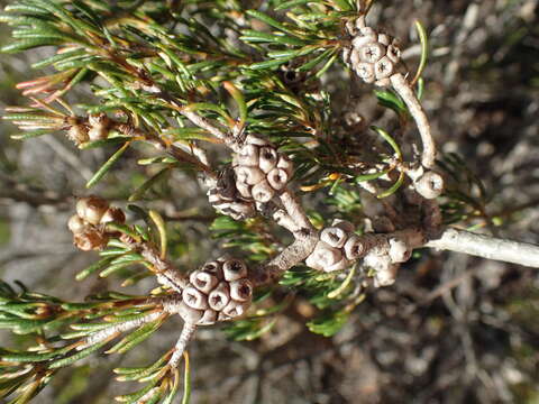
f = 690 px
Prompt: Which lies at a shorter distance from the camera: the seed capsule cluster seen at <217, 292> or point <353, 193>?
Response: the seed capsule cluster seen at <217, 292>

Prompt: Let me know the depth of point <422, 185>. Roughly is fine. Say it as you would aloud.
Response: thirteen centimetres

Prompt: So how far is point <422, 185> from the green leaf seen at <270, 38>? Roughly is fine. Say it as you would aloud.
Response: four centimetres

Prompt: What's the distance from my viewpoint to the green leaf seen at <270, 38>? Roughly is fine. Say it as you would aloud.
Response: twelve centimetres

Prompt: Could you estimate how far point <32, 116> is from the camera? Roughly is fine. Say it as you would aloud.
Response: twelve centimetres

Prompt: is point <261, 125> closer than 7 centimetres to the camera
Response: no

